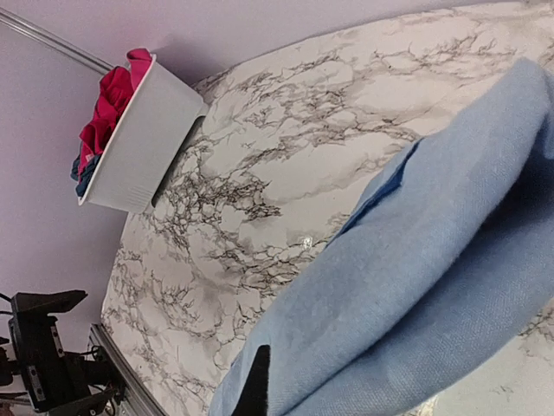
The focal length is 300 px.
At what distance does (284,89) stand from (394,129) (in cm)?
22.3

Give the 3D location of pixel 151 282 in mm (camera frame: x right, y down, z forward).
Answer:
(-244, 157, 566)

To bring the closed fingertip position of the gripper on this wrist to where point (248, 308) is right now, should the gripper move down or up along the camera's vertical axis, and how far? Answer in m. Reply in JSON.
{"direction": "down", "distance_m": 0.083}

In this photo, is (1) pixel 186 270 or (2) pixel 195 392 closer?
(2) pixel 195 392

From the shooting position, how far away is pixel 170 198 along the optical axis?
0.609m

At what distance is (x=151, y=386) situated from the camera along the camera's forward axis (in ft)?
1.533

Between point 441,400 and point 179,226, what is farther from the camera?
point 179,226

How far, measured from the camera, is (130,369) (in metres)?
0.534

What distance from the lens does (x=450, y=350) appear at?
115mm

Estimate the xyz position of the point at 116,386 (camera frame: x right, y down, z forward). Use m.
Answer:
(-0.355, 0.415, 0.541)

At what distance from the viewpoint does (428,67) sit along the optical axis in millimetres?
304

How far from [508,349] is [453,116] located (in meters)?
0.235

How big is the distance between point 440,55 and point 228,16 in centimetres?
36.8

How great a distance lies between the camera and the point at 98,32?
56.5 centimetres

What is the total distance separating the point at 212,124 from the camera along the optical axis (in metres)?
0.589

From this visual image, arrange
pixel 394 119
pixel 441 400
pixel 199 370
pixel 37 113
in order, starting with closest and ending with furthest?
pixel 441 400 < pixel 394 119 < pixel 199 370 < pixel 37 113

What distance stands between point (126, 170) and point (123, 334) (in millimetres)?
378

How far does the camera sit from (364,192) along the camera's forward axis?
1.008 feet

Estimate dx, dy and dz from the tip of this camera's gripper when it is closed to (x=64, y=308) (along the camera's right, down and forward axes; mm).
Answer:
(-210, 52, 149)

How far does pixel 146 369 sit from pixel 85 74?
0.793m

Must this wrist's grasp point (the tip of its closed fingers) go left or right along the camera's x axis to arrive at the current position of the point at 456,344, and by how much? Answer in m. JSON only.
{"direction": "right", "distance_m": 0.089}

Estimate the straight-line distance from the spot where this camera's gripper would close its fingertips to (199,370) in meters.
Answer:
0.380

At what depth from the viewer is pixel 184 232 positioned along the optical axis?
0.533 metres

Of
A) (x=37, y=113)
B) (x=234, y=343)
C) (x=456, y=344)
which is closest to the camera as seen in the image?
(x=456, y=344)

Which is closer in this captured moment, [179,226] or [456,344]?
[456,344]

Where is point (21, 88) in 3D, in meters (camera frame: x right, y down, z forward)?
(-0.672, -0.316, 0.567)

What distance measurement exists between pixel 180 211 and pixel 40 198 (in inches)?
17.77
